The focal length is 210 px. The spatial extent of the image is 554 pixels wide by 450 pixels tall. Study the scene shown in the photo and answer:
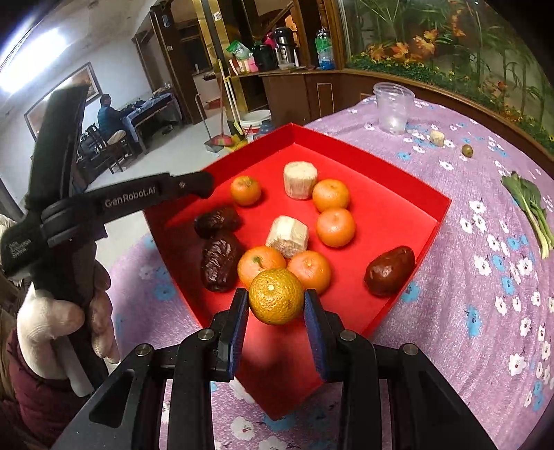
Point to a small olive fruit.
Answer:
(467, 151)

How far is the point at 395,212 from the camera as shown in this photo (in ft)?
0.635

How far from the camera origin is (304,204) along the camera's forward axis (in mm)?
218

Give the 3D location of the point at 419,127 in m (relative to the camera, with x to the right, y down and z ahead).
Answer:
(0.298, -0.228, 0.317)

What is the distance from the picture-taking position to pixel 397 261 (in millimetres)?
133

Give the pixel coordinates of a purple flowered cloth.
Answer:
[485,312]

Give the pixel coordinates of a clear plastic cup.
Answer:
(395, 107)

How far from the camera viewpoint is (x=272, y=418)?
3.29 inches

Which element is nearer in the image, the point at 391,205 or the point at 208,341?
the point at 208,341

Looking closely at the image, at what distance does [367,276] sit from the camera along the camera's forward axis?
0.465 feet

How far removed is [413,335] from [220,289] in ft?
0.510

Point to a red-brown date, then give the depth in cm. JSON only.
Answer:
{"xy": [390, 272], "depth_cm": 13.1}

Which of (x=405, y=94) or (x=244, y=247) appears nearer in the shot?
(x=244, y=247)

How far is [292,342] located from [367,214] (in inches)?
5.55

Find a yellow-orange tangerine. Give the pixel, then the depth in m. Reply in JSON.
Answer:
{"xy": [276, 301], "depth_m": 0.106}

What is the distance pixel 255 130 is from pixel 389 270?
5.932 ft

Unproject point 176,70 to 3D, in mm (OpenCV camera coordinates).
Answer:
(-1550, -2676, 2306)

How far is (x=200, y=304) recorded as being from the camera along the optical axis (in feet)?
0.543

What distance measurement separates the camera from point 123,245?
1.479m

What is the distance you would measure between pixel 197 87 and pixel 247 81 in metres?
2.605

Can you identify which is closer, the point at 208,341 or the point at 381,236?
the point at 208,341

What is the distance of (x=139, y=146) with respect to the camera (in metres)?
2.713
